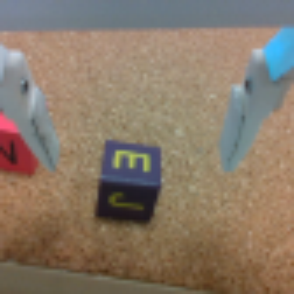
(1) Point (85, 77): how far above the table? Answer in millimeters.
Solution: It's 0mm up.
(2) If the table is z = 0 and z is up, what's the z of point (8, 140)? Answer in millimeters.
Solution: Its height is 28mm.
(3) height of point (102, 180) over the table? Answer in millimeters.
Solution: Its height is 32mm.
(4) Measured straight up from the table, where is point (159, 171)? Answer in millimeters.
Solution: Its height is 35mm.
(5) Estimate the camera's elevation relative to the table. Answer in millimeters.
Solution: The camera is at 192mm.
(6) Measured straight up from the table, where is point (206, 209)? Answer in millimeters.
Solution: Its height is 0mm.
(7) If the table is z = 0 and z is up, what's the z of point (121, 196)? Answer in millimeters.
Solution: Its height is 21mm.
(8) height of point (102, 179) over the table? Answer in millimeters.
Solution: It's 33mm up.
